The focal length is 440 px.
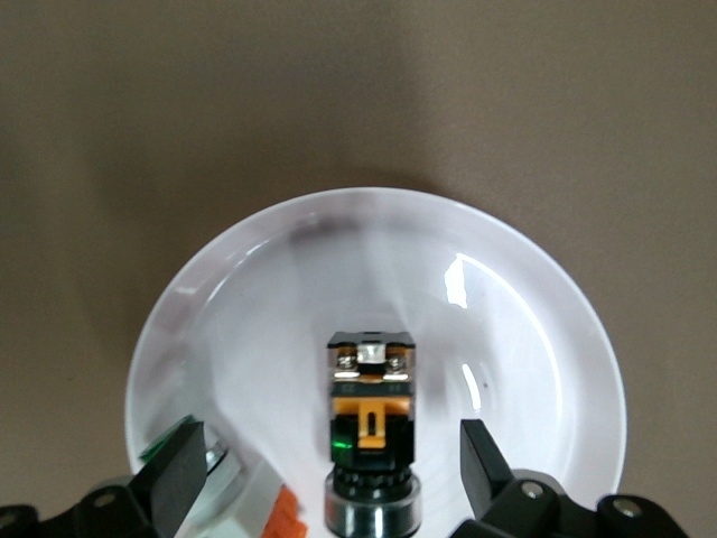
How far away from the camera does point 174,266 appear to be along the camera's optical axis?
0.172m

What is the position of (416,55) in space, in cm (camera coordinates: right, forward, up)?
(2.0, 15.6, 7.8)

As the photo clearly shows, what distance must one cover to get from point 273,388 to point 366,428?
5.1 cm

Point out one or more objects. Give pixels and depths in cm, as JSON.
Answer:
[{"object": "orange switch", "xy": [372, 432], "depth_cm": 14.0}, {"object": "pink plate", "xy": [504, 290], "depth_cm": 16.2}]

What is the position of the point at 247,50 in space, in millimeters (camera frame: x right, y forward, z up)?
(-42, 159, 81)

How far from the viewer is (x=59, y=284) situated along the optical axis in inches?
6.90

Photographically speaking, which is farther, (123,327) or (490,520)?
(123,327)

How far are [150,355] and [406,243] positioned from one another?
0.343 ft

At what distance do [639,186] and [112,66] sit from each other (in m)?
0.202

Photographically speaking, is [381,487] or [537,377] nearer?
[381,487]

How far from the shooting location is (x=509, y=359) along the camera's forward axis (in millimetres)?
168

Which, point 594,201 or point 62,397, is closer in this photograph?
point 594,201

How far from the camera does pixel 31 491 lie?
0.190m

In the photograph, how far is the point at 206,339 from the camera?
171mm

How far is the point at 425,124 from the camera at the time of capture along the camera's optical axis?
0.160 meters

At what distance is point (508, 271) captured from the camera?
0.520 ft

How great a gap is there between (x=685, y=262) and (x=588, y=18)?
9.7cm

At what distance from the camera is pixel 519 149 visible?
160 mm
